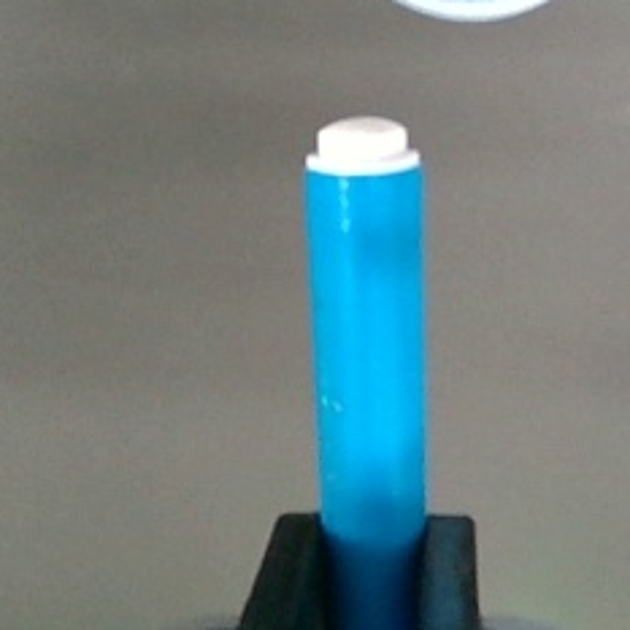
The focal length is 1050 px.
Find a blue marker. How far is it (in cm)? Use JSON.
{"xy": [363, 177], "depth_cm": 13.4}
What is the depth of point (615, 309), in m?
0.502
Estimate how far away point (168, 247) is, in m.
0.504
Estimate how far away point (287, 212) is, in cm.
48.7
